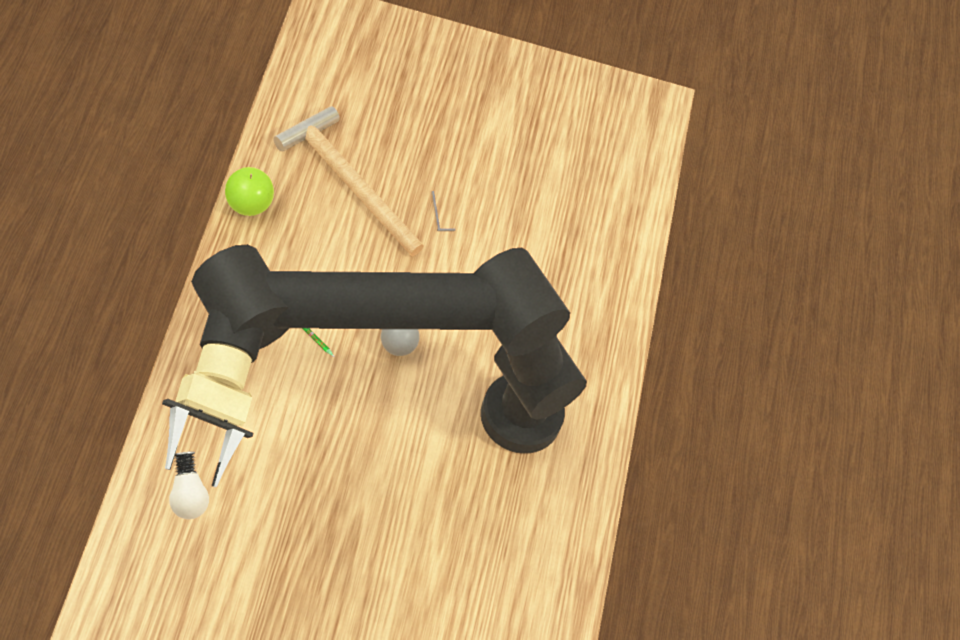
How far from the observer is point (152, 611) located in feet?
6.813

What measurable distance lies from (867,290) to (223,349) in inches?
80.01

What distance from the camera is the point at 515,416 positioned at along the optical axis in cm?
225.7

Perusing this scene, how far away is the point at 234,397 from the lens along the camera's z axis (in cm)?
189.3

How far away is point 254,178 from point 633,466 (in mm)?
1169

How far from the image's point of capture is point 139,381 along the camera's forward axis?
3.116 meters

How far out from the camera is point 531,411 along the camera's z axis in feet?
7.120

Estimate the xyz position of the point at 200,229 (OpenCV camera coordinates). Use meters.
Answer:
(-0.581, -0.188, 3.323)

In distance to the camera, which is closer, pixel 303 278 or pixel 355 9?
pixel 303 278

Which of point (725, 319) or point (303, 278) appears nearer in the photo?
point (303, 278)

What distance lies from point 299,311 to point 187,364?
41.6 centimetres

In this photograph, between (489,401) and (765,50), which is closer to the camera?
(489,401)

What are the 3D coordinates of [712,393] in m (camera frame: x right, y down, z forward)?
(0.485, 0.153, 3.337)

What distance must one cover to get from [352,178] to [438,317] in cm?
59.6

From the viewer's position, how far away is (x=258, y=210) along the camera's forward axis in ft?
7.843

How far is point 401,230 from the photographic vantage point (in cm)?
242.8

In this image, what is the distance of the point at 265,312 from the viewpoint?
189.1cm

